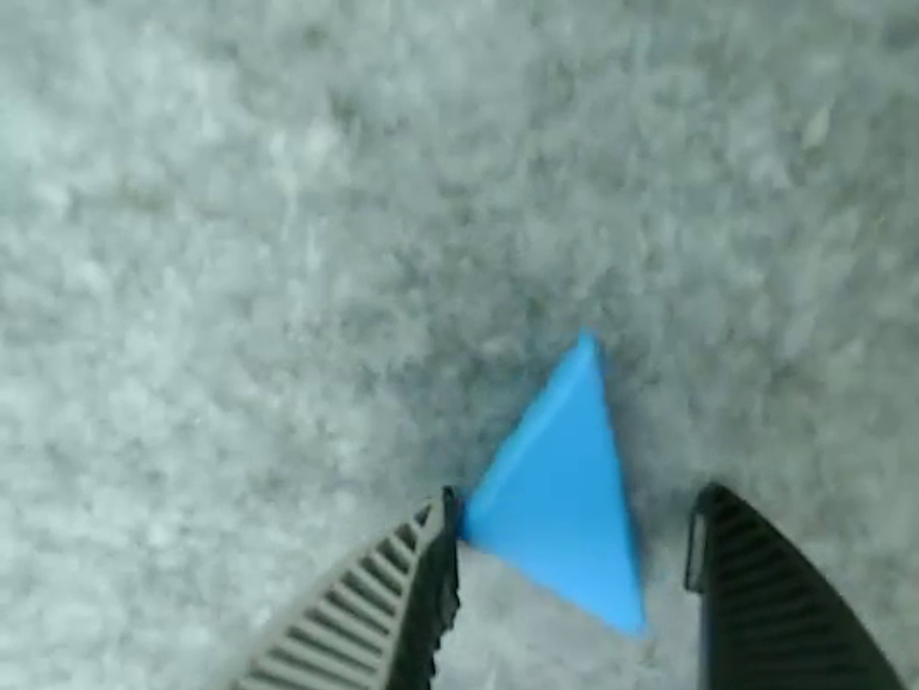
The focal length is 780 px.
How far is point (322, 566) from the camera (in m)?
0.122
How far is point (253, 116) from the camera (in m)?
0.097
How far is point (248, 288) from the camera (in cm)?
10.5
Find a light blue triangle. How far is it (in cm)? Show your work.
Position in the image: (555, 480)
Edges: (462, 510), (623, 480)
Size in the image = sqrt((623 - 462)^2 + (510 - 480)^2) = 164 px
True size ≈ 2.5 cm
Distance = focal length * true size / size in the image = 780 * 2.5 / 164 = 11.9 cm
